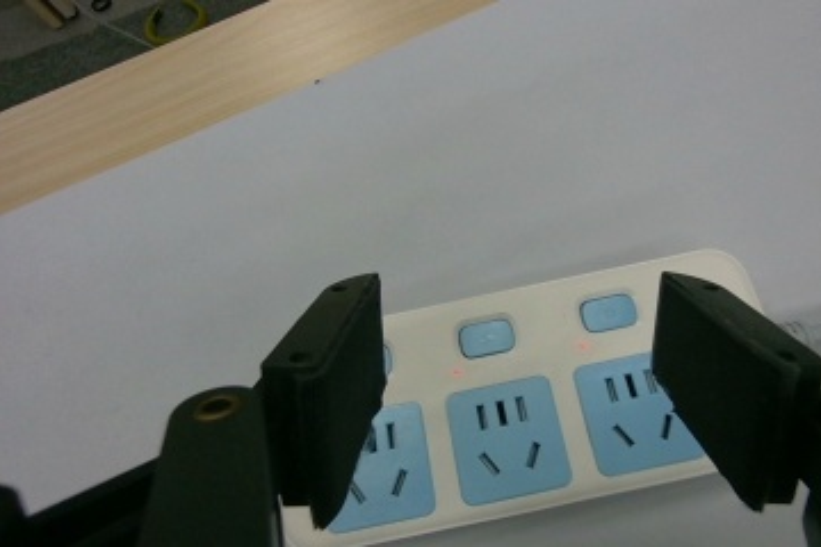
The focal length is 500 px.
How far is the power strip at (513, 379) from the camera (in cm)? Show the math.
Physical size ~ 6.9 cm
Edges: (496, 295), (540, 509)
Apparent size = sqrt((540 - 496)**2 + (509 - 295)**2) = 218 px
Distance = focal length * physical size / apparent size = 500 * 6.9 / 218 = 15.8 cm
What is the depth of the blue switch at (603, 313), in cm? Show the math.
Physical size ~ 1.8 cm
Edges: (582, 318), (636, 307)
Apparent size = sqrt((636 - 582)**2 + (318 - 307)**2) = 55 px
Distance = focal length * physical size / apparent size = 500 * 1.8 / 55 = 16.4 cm
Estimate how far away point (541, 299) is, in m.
0.170
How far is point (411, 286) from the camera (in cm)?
20.8
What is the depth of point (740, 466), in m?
0.078
